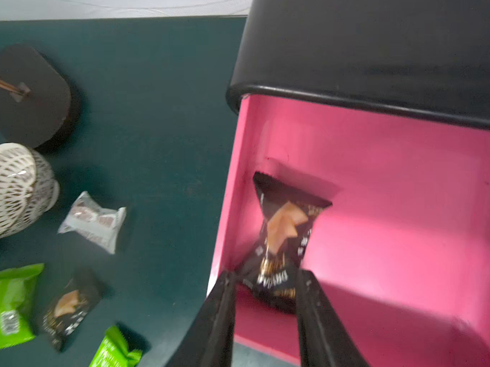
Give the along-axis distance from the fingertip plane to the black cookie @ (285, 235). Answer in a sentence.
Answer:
The forward offset of the black cookie @ (285, 235) from the gripper's fingertips along the gripper's pointing direction is 0.060m.
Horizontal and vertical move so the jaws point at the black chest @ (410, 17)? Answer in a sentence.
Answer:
The horizontal and vertical correction to target the black chest @ (410, 17) is 0.089m to the right and 0.091m up.
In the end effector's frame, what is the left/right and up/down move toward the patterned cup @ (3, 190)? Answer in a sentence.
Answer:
To line the gripper up with the patterned cup @ (3, 190) in its own frame, it should move 0.339m to the left and 0.097m down.
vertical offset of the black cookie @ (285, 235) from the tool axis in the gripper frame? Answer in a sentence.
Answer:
The up/down move of the end effector in its own frame that lines it up with the black cookie @ (285, 235) is 0.033m down.
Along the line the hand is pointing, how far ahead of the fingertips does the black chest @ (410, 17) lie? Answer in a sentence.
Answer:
Ignoring sideways offset, the black chest @ (410, 17) is ahead of the fingertips along the gripper's pointing direction by 0.098m.
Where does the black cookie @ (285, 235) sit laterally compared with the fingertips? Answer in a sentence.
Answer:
I need to move sideways to line up with the black cookie @ (285, 235), and the move is 0.019m to the right.
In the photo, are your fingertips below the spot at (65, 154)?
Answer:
Yes.
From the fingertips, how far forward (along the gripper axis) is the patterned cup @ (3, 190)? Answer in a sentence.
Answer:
Along the gripper's pointing direction, the patterned cup @ (3, 190) lies ahead of the fingertips by 0.198m.
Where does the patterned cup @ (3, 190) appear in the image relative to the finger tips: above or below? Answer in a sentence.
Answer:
In the image, the patterned cup @ (3, 190) is above the finger tips.
